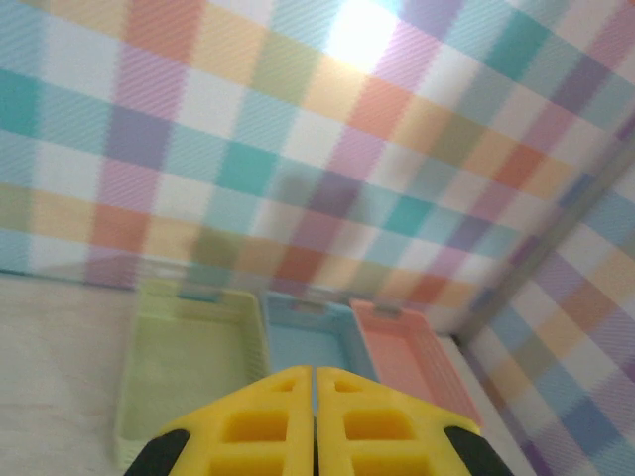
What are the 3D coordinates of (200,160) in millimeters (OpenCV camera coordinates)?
(-181, -130, 636)

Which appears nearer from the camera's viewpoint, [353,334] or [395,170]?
[395,170]

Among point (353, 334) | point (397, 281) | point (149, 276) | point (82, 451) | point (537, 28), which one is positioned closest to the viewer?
point (82, 451)

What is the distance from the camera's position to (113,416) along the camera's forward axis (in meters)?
0.544

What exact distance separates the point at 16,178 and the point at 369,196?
58.8 centimetres

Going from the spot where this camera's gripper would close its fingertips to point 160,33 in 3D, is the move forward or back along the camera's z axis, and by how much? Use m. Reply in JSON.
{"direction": "forward", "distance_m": 0.425}

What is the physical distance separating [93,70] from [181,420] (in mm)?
597

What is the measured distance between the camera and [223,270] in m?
0.782

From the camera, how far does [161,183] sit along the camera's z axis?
25.43 inches

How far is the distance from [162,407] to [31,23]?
0.544 meters

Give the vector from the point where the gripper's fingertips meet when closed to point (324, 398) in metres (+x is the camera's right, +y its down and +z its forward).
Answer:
(0.002, -0.004, -0.017)

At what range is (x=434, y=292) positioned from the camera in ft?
3.201

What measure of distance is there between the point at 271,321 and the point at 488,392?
617 millimetres

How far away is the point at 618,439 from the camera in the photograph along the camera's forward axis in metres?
0.740

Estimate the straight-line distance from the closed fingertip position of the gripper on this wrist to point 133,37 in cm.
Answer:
57.2

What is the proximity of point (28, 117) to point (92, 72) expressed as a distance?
116mm

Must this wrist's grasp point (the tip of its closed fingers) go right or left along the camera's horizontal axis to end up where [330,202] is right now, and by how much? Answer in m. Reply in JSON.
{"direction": "right", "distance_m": 0.036}

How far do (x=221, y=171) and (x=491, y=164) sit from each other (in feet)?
1.728

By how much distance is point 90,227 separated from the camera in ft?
2.175

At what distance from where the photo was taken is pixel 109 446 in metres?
0.512

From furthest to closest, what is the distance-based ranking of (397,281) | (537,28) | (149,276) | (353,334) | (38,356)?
(397,281), (353,334), (149,276), (537,28), (38,356)

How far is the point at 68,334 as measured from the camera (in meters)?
0.614

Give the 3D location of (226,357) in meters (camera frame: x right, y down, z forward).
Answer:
(-0.153, 0.212, 0.699)

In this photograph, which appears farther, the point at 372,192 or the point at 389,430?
the point at 372,192

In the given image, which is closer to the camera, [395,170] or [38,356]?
[38,356]

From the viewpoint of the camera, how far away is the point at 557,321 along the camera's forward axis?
2.914 ft

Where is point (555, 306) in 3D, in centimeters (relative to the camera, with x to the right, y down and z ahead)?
(56.7, 15.7, 90.0)
